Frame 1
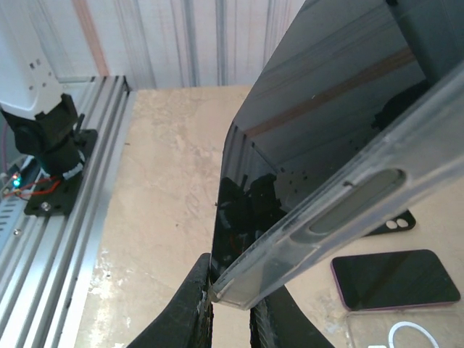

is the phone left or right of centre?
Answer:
right
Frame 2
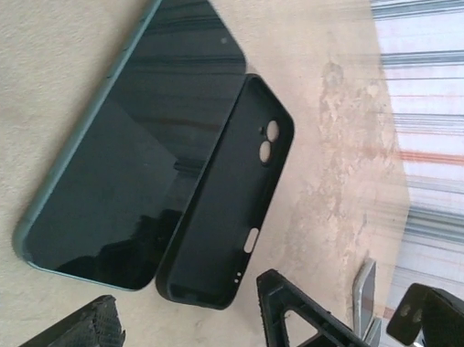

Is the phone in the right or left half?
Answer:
left
